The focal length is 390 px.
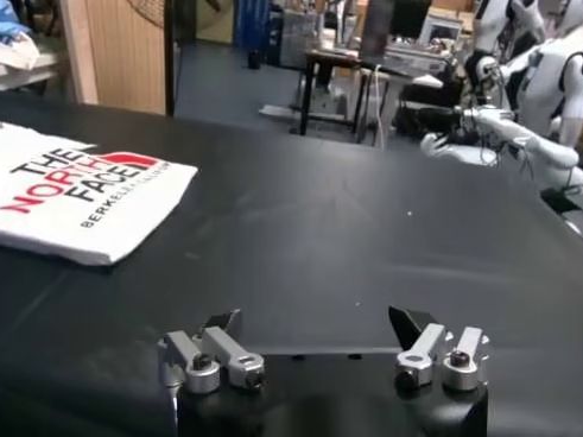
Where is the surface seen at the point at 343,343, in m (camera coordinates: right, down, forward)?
(0.044, 0.105, 0.326)

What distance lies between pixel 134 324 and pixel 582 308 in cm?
44.4

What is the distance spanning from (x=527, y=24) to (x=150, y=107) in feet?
7.343

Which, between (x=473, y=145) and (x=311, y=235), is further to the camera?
(x=473, y=145)

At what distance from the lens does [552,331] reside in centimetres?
36.8

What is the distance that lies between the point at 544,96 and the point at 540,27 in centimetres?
99.7

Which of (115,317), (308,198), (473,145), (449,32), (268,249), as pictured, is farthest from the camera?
(449,32)

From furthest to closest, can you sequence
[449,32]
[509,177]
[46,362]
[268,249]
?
[449,32] > [509,177] > [268,249] > [46,362]

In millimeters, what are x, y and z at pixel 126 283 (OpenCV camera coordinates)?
(-149, 58, 354)

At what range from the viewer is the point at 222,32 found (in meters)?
6.281

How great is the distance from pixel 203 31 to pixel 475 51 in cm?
487.3

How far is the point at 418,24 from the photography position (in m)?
3.643

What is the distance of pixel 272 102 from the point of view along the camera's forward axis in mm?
4194

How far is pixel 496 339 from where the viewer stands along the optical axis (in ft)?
1.154

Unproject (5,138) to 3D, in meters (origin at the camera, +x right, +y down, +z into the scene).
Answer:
(-0.377, -0.105, 0.520)

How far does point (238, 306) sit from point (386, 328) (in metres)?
0.134

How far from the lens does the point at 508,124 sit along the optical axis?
5.024 ft

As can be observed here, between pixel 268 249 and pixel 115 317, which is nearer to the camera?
pixel 115 317

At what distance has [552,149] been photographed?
149.9 cm

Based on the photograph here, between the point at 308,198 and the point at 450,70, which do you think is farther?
the point at 450,70

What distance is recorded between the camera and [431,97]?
3835 millimetres

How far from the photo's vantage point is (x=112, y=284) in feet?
1.150

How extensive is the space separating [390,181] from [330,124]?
3.282 m
